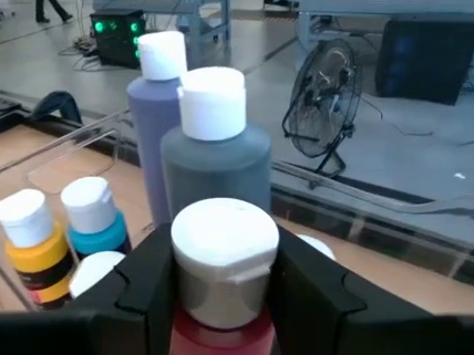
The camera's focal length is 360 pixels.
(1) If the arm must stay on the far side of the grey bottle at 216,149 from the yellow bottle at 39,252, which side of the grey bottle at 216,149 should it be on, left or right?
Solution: right
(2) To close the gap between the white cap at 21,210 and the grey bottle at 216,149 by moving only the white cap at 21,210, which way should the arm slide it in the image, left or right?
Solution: right
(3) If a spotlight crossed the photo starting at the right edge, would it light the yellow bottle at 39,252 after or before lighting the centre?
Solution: after
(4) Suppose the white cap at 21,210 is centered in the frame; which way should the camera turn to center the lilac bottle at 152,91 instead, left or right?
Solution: right
